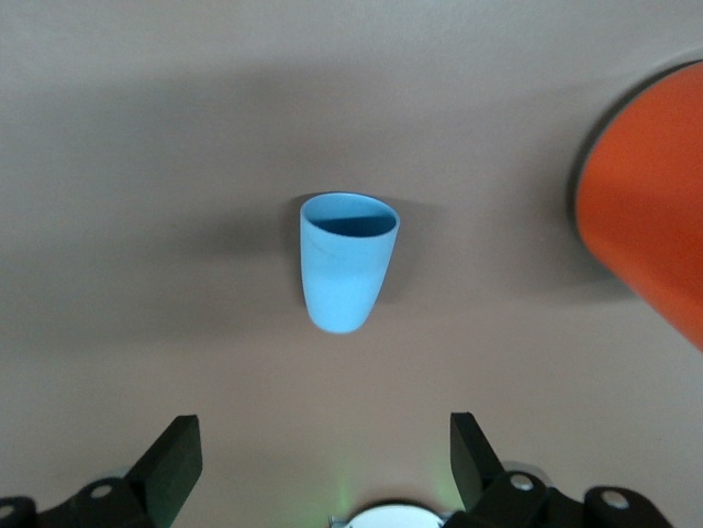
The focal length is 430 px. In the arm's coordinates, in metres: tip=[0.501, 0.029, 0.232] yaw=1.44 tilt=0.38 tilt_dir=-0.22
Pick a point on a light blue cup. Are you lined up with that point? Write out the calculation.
Light blue cup: at (337, 248)
Spot straight below the gripper: (344, 239)
Error right in the picture ≈ -0.005 m
Error up in the picture ≈ -0.008 m
Picture right, in the arm's axes = (cos(yaw), sin(yaw)) = (cos(1.44), sin(1.44)) = (0.130, 0.991)
Picture up, in the arm's axes = (-sin(yaw), cos(yaw)) = (-0.991, 0.130)
Move = error right × picture right + error up × picture up = -0.005 × (0.130, 0.991) + (-0.008) × (-0.991, 0.130) = (0.007, -0.006) m
New position = tip + move = (0.501, 0.029) + (0.007, -0.006) = (0.508, 0.023) m
Distance to move = √(0.007² + (-0.006)²) = 0.009 m
Lined up (within 0.02 m)? 0.009 < 0.02, so yes
